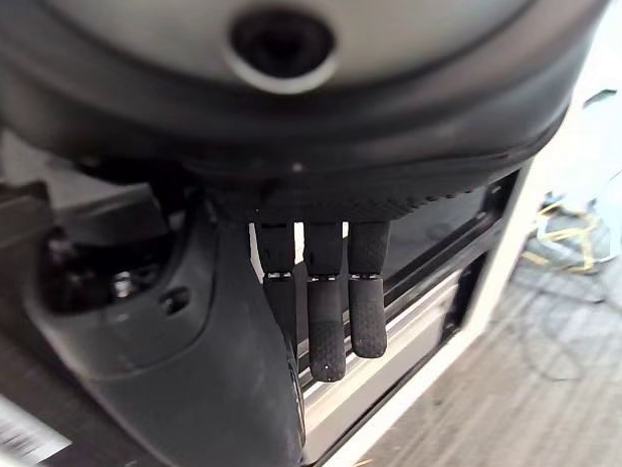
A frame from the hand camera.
> Is pixel (249, 336) more distant from the camera than 0.05 m?
Yes.
> Determine the distance from pixel (6, 448) to pixel (314, 322). Use meters. Just the number.
0.178
> camera to pixel (457, 145) distance pls
Use meters. Just the number.
0.061
> Pixel (457, 145) to pixel (3, 317), how far? Use meters. Just the number.
0.180
> Pixel (314, 322) — depth? Use meters. Just the number.
0.140
> How far away does pixel (6, 448) sit from the point where this was shot? Use meters. Just the number.
0.152
> Can you tell if pixel (329, 324) is closer to the camera than pixel (504, 168)?
No.
> What's the distance to pixel (3, 317) from the camera position? Use meters. Just the number.
0.126
